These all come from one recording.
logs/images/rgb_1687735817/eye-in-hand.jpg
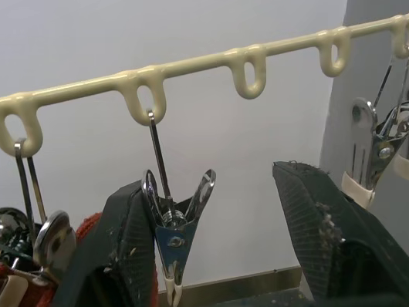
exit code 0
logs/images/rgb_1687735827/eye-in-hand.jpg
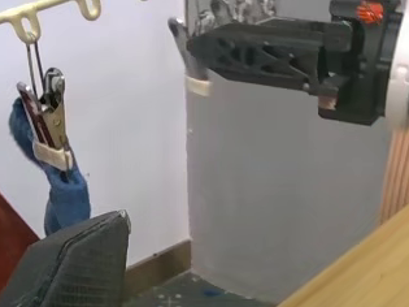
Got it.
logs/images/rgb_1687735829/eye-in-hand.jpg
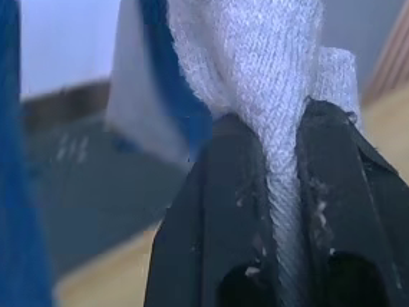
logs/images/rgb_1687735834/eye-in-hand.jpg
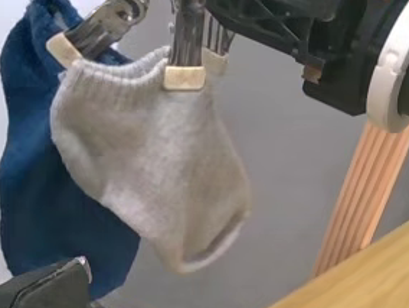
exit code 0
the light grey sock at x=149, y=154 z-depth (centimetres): 29.1
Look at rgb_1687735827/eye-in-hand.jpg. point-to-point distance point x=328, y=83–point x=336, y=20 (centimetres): 3.0
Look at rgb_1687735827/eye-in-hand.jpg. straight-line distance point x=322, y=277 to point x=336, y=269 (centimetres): 1.8
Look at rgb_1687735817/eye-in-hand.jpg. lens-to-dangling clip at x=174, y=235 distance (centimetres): 9.6
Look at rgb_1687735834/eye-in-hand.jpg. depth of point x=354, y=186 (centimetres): 54.1
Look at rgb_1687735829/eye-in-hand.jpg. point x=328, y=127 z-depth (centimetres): 8.2
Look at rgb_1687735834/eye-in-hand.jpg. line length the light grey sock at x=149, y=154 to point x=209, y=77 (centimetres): 4.9
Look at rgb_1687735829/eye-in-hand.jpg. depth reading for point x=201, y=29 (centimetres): 9.9
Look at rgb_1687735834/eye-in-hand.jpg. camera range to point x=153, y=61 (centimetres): 27.3
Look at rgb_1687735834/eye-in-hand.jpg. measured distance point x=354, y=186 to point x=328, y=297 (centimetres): 12.7
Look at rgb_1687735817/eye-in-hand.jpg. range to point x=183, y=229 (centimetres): 9.5
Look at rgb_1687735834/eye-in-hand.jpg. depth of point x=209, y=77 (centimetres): 27.7
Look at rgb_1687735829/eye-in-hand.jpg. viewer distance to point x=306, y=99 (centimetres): 8.9
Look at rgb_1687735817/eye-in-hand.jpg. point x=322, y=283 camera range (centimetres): 7.0
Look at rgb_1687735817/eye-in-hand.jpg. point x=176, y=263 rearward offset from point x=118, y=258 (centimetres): 4.3
